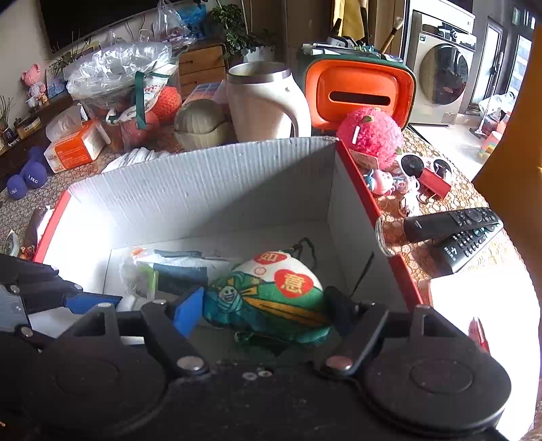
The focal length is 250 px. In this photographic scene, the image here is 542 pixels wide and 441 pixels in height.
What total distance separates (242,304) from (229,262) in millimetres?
85

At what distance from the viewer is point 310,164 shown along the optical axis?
224 millimetres

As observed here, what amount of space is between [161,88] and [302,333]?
0.460 meters

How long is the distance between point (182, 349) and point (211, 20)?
73.23 inches

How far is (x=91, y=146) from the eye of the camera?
41.2cm

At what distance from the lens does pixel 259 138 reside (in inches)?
13.60

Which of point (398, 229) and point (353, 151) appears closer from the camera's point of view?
point (398, 229)

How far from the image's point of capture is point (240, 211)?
0.261 meters

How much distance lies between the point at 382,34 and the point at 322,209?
4.556 ft

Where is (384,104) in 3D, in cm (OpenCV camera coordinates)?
(18.9, -20.2, 33.6)

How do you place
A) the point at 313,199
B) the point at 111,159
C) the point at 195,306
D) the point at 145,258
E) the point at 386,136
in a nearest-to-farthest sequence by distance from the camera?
the point at 195,306
the point at 145,258
the point at 313,199
the point at 386,136
the point at 111,159

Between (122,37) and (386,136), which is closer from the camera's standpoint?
(386,136)

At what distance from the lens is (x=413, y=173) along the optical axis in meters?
0.324

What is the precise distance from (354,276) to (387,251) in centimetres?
6.7

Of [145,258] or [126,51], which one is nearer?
[145,258]

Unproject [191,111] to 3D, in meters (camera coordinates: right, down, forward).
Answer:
(-0.112, -0.179, 0.338)

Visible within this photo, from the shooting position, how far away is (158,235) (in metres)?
0.273

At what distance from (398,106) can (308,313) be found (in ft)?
1.237

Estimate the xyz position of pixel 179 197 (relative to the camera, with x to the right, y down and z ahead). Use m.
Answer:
(-0.086, -0.033, 0.238)

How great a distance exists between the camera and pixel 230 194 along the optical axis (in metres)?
0.243

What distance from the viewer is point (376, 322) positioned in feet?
0.246

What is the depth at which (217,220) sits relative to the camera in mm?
267

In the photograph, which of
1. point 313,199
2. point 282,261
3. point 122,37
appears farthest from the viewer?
point 122,37
